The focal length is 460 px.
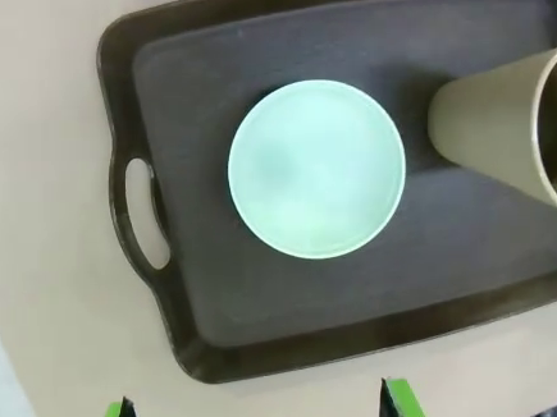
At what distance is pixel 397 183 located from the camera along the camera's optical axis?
29.9 cm

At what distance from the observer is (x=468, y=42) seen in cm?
33.3

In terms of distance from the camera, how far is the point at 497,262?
37.2 centimetres

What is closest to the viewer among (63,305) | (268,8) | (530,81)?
(530,81)

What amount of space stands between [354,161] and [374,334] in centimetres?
14.1

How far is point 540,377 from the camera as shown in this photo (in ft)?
1.336

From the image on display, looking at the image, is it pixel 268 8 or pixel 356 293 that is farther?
pixel 356 293

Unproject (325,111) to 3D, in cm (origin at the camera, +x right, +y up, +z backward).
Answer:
(3.2, 6.5, -30.7)

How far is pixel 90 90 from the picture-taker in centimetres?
32.6

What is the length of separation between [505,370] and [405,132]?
0.837 feet

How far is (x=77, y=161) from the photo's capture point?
0.336 metres

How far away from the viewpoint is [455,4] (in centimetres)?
32.7

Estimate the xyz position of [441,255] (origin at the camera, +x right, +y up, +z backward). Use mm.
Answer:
(135, -37, -367)

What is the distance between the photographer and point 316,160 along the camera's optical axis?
333 mm

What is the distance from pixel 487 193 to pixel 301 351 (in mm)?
200

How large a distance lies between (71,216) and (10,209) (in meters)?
0.056

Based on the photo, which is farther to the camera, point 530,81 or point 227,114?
point 227,114

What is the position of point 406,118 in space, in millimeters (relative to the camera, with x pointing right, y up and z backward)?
(98, 69, -342)

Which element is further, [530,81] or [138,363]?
[138,363]

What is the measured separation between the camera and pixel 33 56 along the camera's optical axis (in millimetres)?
317

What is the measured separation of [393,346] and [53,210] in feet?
0.964

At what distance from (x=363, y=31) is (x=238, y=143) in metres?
0.133

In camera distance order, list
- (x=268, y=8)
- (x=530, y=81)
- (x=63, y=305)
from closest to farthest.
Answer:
(x=530, y=81), (x=268, y=8), (x=63, y=305)
